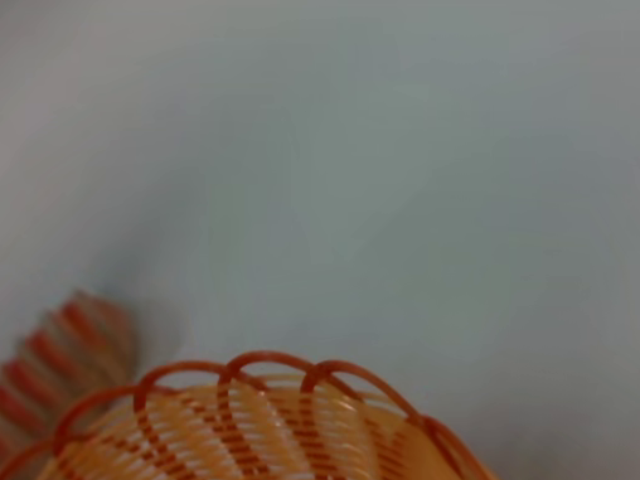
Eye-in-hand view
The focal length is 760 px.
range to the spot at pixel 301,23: 0.510 m
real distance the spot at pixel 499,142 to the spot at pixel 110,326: 0.217 m
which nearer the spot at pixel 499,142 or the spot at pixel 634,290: The spot at pixel 634,290
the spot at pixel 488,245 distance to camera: 0.339 m
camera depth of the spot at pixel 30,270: 0.515 m
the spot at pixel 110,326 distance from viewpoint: 0.397 m
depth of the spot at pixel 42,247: 0.524 m
